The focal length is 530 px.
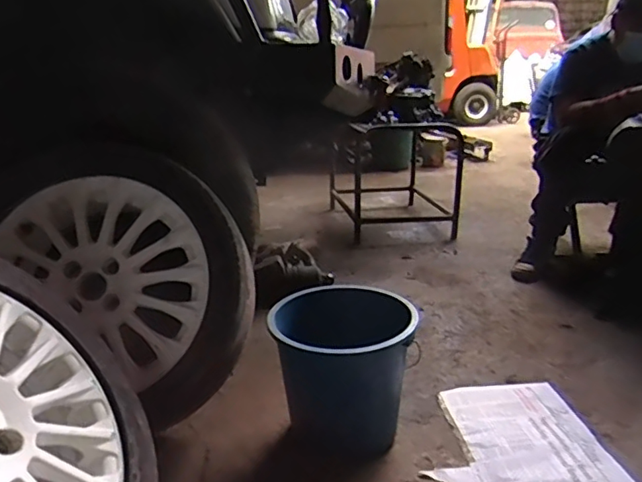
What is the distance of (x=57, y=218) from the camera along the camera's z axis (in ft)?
3.517

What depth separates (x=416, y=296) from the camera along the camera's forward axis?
1932 mm

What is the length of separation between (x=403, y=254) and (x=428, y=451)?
135.1 centimetres

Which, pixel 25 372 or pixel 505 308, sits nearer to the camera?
pixel 25 372

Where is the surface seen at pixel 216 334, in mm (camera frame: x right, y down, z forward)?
(-218, 196, 1116)

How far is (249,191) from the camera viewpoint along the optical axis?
4.552 feet

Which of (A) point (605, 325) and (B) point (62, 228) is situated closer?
(B) point (62, 228)

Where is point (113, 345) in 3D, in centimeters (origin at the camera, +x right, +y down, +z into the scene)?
(-39.9, 20.2, 102.6)

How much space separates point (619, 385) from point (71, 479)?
1.231 metres

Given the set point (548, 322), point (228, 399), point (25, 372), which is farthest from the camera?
point (548, 322)

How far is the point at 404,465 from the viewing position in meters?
1.055

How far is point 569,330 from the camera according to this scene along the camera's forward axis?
1621mm

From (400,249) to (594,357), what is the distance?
1090 millimetres

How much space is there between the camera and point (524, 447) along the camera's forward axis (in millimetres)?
1080

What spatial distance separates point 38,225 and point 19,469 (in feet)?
1.870

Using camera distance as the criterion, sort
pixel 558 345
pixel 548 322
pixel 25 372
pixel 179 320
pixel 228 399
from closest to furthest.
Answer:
1. pixel 25 372
2. pixel 179 320
3. pixel 228 399
4. pixel 558 345
5. pixel 548 322

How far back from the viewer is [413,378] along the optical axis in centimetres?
136.5

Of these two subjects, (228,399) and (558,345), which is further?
(558,345)

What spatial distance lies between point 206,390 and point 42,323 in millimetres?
430

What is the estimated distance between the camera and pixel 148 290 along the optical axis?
41.51 inches

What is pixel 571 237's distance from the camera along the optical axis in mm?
2460

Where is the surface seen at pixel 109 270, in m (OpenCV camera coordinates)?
(-0.417, 0.058, 1.053)

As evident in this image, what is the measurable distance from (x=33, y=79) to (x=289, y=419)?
1058 mm
